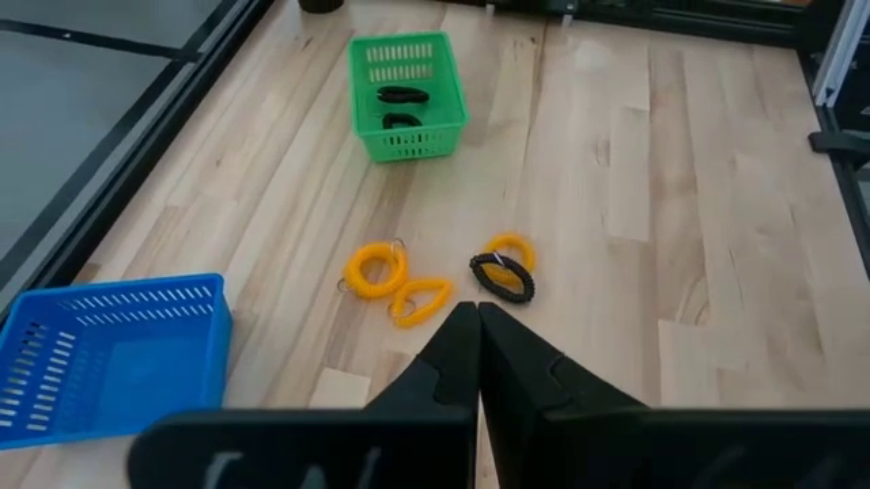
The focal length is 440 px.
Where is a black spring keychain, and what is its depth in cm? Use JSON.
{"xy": [484, 258], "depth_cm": 39.8}
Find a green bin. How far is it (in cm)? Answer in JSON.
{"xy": [403, 60], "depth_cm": 52.1}
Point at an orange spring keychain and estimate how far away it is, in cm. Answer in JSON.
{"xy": [509, 239], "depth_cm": 42.1}
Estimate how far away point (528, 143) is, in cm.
49.6
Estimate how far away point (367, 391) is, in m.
0.355
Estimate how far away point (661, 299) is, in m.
0.399
